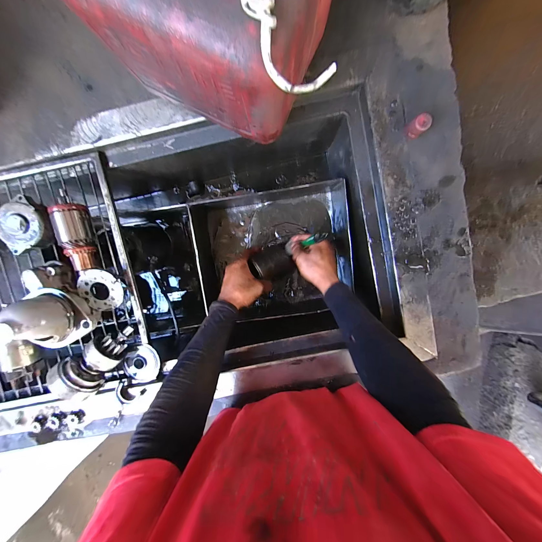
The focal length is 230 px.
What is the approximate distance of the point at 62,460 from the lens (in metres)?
0.822

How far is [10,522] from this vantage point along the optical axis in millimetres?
724

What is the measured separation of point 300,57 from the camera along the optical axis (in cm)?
25.7

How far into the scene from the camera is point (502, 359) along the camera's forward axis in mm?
1327

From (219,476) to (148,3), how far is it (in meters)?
0.436

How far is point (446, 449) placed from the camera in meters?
0.218

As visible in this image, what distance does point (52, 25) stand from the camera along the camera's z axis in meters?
0.370

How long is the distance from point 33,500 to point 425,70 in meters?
1.533

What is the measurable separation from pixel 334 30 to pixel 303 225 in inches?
13.62

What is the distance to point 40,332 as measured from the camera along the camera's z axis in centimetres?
34.8

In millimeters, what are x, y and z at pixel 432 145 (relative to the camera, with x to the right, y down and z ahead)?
(259, -201, 376)

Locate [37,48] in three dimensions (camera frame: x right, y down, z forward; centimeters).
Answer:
(-37.9, -36.0, 37.9)

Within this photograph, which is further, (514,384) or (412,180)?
(514,384)

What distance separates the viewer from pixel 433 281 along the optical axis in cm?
40.4

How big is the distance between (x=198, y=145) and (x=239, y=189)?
0.180 meters

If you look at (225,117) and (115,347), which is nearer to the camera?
(225,117)

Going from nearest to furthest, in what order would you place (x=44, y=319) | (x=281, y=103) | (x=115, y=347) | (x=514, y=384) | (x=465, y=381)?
(x=281, y=103) < (x=44, y=319) < (x=115, y=347) < (x=514, y=384) < (x=465, y=381)

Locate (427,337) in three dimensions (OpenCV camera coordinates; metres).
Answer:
(0.279, 0.118, 0.418)

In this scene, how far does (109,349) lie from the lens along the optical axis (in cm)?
41.2

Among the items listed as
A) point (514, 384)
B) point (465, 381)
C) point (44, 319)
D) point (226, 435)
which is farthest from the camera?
point (465, 381)

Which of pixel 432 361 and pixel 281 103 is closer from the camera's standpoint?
pixel 281 103

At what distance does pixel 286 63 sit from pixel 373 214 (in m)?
0.278

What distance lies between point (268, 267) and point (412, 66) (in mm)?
413
